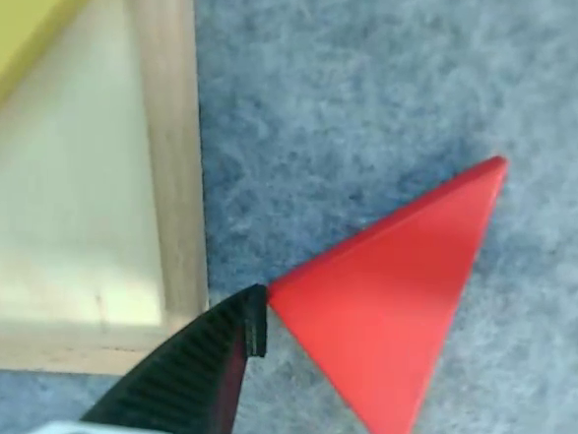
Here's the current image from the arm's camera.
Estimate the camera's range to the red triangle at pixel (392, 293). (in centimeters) 10.8 centimeters.
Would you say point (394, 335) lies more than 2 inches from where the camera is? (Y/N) Y.
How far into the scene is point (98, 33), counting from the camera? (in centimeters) 10.0 centimeters.
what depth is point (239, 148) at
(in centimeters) 11.0 centimeters.
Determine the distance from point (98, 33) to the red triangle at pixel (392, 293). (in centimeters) 9.0 centimeters.
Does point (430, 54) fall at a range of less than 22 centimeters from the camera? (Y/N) Y.
